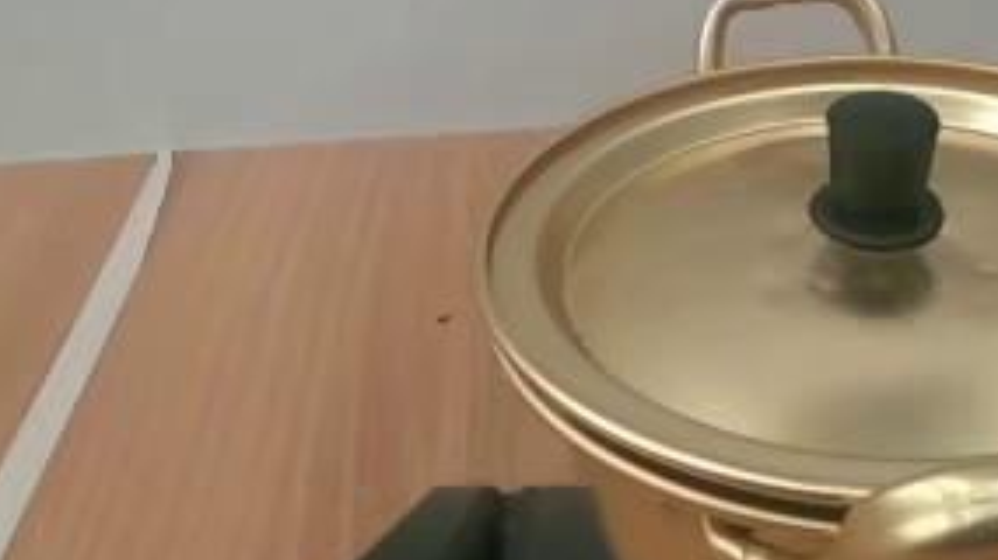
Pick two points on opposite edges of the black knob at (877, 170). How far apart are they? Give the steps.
True size ≈ 3.2 cm
Endpoints: (877, 92), (877, 250)
Size in the image = 250 − 92 = 158 px
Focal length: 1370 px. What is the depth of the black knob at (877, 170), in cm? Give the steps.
Distance = focal length × true size / size in the image = 1370 × 3.2 / 158 = 27.7 cm
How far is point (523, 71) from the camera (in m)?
0.488
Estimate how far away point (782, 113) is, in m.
0.342
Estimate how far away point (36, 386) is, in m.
0.377
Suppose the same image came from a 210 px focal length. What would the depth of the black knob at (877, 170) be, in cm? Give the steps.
Distance = focal length × true size / size in the image = 210 × 3.2 / 158 = 4.3 cm
